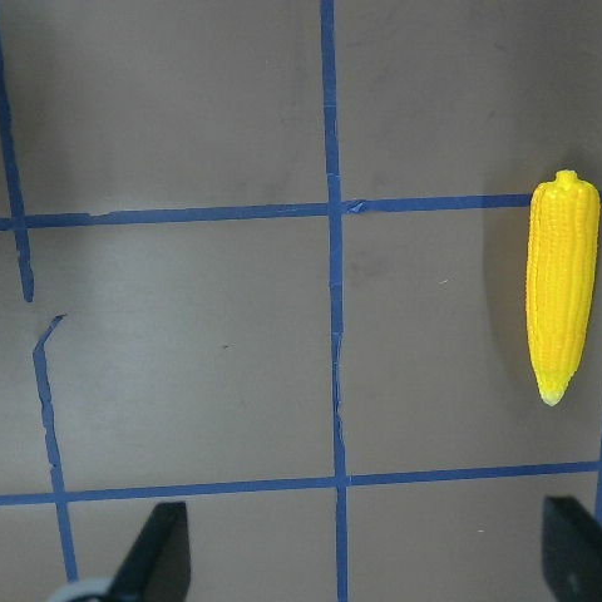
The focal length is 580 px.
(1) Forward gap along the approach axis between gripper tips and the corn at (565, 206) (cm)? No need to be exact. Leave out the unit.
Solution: 27
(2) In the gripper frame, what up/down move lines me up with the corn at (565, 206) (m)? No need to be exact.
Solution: 0.10 up
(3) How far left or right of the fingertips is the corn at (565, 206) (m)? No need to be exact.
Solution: 0.16 right
